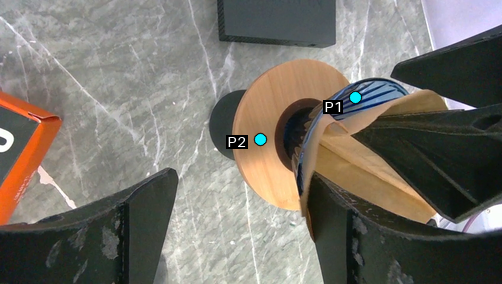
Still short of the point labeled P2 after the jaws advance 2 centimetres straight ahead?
yes
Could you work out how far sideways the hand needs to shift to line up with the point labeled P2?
Looks like 1.3 centimetres right.
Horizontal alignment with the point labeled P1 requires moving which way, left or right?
Right.
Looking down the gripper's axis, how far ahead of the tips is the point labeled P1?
3.1 centimetres more.
